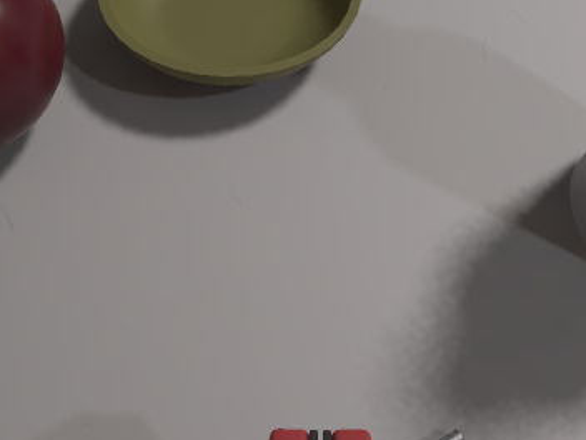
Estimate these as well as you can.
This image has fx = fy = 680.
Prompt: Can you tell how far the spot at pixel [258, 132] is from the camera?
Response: 19.9 centimetres

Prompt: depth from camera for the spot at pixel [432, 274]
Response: 18.2 centimetres

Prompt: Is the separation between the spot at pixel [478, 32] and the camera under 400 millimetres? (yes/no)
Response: yes

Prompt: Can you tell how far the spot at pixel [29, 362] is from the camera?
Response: 16.0 centimetres

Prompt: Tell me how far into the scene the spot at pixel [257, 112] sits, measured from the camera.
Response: 20.2 centimetres

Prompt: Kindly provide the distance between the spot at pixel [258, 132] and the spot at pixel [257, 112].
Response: 0.7 centimetres

